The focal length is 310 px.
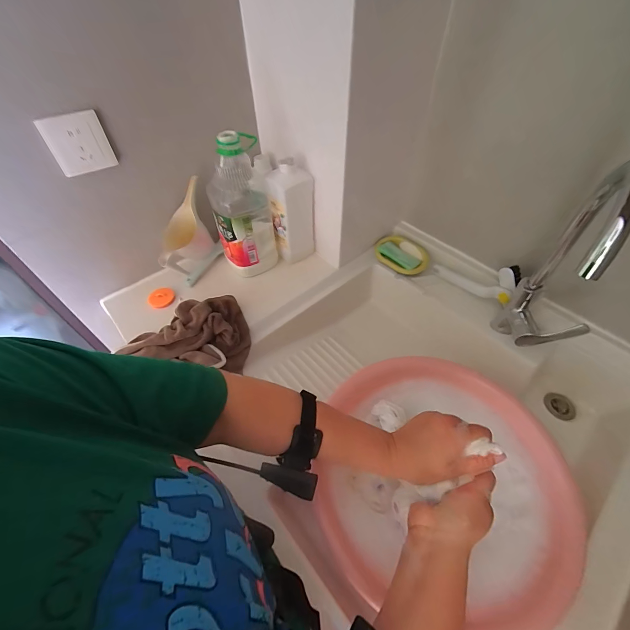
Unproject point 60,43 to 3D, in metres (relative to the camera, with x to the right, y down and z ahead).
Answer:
(-0.302, -0.322, 0.366)

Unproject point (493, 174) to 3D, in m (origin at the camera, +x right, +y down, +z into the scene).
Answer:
(0.372, -0.292, 0.643)

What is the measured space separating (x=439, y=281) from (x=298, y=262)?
0.334 m

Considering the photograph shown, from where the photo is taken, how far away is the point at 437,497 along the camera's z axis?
1.188ft

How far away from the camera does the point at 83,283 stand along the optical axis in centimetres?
64.7

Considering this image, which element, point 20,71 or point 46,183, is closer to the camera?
point 20,71

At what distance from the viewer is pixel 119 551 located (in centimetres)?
18.1

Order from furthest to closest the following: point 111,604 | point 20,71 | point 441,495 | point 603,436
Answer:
point 603,436 > point 20,71 > point 441,495 > point 111,604

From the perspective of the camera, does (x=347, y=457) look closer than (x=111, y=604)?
No

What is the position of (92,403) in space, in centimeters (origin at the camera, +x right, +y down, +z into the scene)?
(-16.7, 6.6, 23.1)

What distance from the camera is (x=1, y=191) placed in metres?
0.504

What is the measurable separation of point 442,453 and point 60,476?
35.4 centimetres

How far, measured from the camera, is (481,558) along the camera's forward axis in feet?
1.364

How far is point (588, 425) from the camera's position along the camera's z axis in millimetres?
619

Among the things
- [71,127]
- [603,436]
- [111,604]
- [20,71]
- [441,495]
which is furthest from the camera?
[603,436]

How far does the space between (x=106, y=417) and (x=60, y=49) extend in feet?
1.481

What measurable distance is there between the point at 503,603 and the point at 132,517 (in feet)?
1.473

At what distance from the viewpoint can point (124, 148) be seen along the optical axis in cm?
58.1

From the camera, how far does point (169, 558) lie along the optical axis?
19.8 cm

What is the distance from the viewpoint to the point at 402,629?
267 mm

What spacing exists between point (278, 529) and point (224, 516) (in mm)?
234

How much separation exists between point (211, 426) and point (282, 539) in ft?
0.721

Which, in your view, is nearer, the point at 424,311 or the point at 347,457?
the point at 347,457
